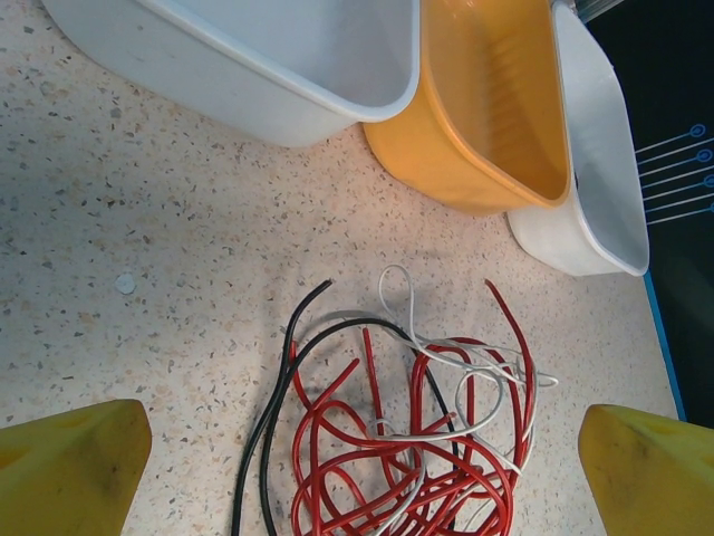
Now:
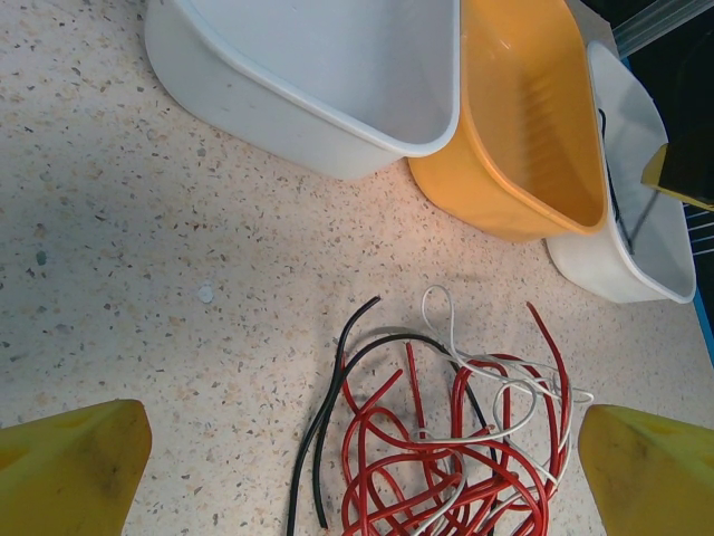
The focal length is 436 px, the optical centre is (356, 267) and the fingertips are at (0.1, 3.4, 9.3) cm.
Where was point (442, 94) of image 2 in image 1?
[400, 51]
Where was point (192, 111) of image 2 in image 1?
[100, 61]
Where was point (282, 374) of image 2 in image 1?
[222, 371]
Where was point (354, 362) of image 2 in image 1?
[305, 352]
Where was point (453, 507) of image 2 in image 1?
[415, 505]
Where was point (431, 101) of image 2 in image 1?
[388, 59]
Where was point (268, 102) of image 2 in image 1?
[191, 50]
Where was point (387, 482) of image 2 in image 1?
[343, 480]
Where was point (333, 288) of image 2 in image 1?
[280, 271]
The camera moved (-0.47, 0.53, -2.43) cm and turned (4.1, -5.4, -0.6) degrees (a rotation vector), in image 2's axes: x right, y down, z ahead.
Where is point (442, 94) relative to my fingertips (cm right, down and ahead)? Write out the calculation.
Same point in image 1: (400, 51)
Lens distortion: small
Corrected for the turn = (400, 51) rotated by (-4.1, 5.4, 0.6) degrees = (442, 87)
Parallax in y = 87 - 94 = -7 px, too small to triangulate
Depth ~ 24.6 cm
Right of the camera = (x - centre x) * depth / focal length = (442 - 356) * 24.6 / 436 = 4.9 cm
Down from the camera = (y - centre y) * depth / focal length = (94 - 267) * 24.6 / 436 = -9.8 cm
Offset = (right, down, depth) - fingertips = (4.9, -9.8, 24.6) - (0.1, 3.4, 9.3) = (4.8, -13.2, 15.3) cm
Is that point where the fingertips would close? no
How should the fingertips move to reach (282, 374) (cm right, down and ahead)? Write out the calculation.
Same point in image 1: (222, 371)
Lens distortion: small
Corrected for the turn = (222, 371) rotated by (-4.1, 5.4, 0.6) degrees = (262, 400)
Parallax in y = 400 - 374 = 26 px
Pixels from centre = 400 - 267 = 133 px
Depth = (focal length * move down - pixels from centre * move ahead) / parallax = (436 * 0.53 - 133 * (-2.43)) / 26 = (231.08 - (-323.19)) / 26 = 554.27 / 26 = 21.3 cm
Right of the camera = (x - centre x) * depth / focal length = (282 - 356) * 21.3 / 436 = -3.6 cm
Down from the camera = (y - centre y) * depth / focal length = (374 - 267) * 21.3 / 436 = 5.2 cm
Offset = (right, down, depth) - fingertips = (-3.6, 5.2, 21.3) - (0.1, 3.4, 9.3) = (-3.7, 1.8, 12.0) cm
Is that point where the fingertips would close? no
